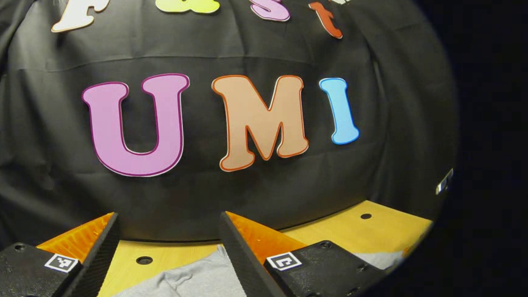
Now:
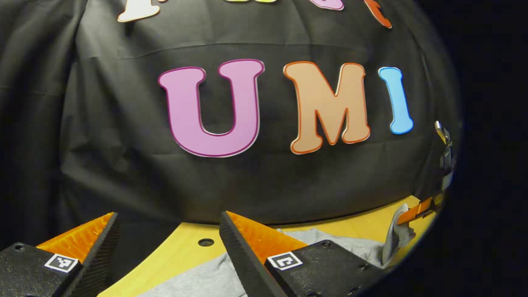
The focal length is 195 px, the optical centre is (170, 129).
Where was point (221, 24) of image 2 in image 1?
[152, 36]
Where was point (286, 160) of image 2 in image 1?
[216, 178]
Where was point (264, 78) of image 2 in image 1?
[190, 94]
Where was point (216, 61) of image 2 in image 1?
[141, 76]
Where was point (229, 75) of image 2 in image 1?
[152, 91]
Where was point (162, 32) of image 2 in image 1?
[91, 44]
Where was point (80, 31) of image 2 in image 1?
[14, 40]
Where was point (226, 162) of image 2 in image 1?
[152, 181]
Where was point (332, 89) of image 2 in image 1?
[265, 104]
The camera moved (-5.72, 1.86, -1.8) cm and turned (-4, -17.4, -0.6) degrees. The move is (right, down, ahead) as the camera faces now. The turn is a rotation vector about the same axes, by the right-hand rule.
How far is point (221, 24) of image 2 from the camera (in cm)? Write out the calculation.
In image 1: (152, 36)
Lens distortion: too large to triangulate
Depth by eye ~ 54.4 cm
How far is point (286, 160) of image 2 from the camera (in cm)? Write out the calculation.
In image 1: (216, 178)
Lens distortion: too large to triangulate
Depth by eye ~ 49.0 cm
